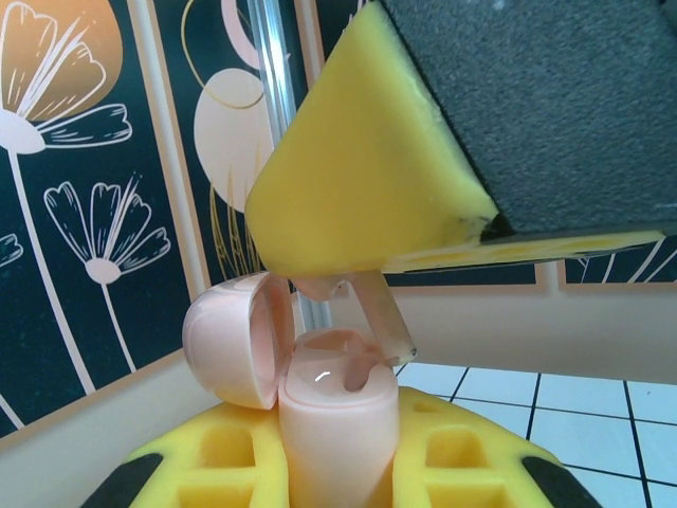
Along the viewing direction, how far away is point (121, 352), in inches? 20.3 in.
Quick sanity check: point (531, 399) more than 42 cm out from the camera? Yes.
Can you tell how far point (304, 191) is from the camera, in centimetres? 6.2 cm.
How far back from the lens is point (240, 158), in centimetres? 71.4 cm.
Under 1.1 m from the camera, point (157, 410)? Yes.
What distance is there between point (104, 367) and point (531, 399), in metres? 0.530 m.
